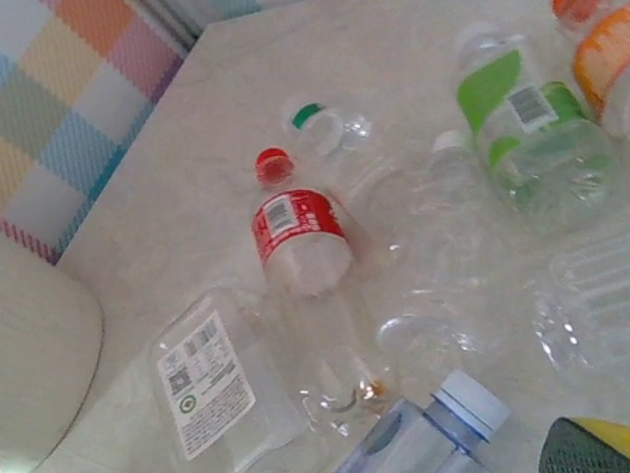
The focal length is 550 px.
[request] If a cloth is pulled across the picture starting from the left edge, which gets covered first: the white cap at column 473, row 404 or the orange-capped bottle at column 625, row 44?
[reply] The white cap.
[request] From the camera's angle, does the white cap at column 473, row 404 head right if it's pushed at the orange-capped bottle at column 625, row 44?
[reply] Yes.
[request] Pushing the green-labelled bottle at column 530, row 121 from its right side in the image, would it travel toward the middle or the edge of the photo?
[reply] The middle.
